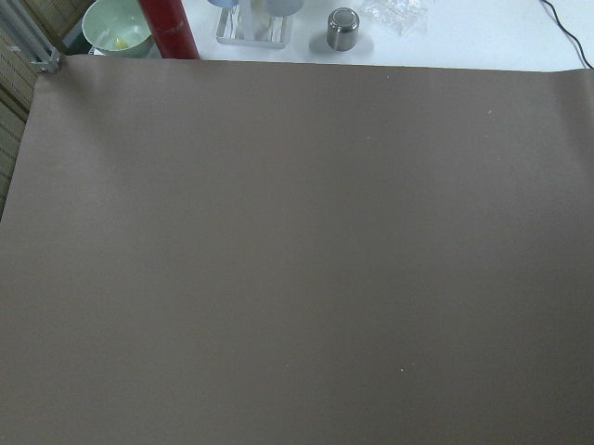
1. What's the z-distance of the spot at pixel (316, 380) from the camera?
The spot at pixel (316, 380) sits about 20.8in away.
2. quick q: the spot at pixel (85, 120) farther from cam than the spot at pixel (204, 43)?
no
3. What distance is the spot at pixel (194, 81) from the camera at?
About 26.2in from the camera.
